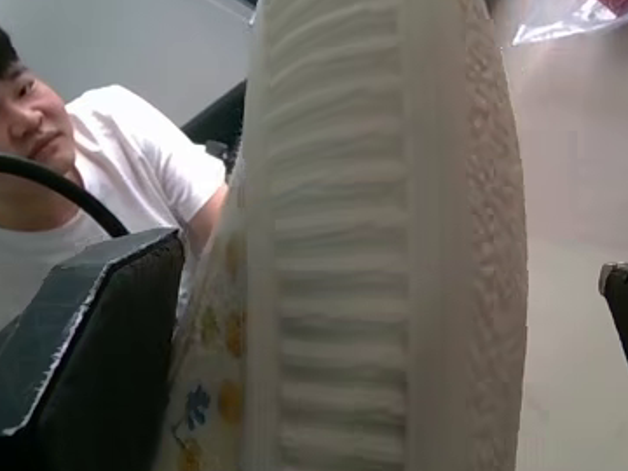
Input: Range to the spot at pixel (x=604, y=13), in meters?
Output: approx. 0.360 meters
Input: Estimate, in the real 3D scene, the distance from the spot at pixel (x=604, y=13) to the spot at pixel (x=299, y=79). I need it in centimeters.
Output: approx. 32.4 centimeters
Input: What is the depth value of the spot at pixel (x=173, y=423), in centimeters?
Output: approx. 8.9 centimeters
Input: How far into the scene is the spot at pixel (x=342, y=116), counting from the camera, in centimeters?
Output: approx. 8.6 centimeters
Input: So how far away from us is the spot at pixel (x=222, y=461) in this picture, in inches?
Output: approx. 3.4 inches
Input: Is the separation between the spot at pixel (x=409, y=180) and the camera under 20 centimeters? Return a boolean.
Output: true
